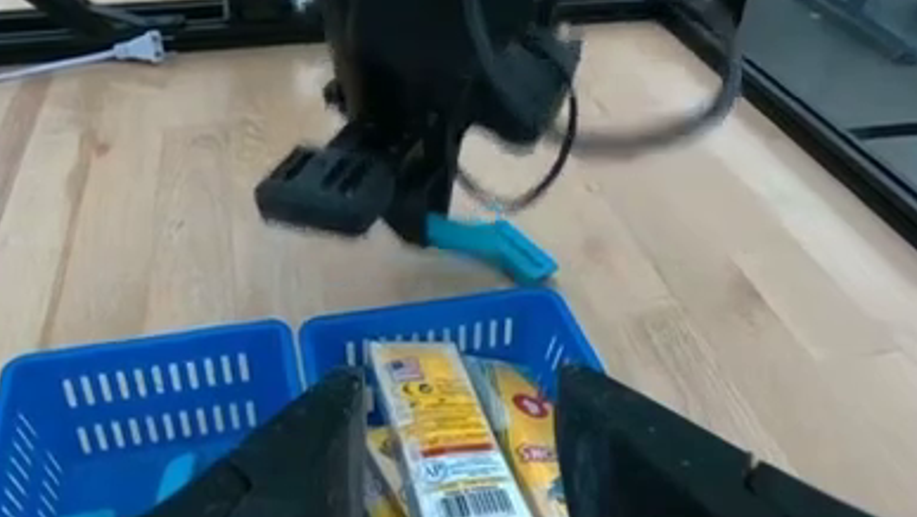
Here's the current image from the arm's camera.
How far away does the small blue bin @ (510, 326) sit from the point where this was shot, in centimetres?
~33.7 centimetres.
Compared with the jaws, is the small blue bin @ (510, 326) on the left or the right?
Right.
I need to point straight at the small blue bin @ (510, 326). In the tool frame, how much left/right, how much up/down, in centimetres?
4.5 centimetres to the right, then 8.9 centimetres down.
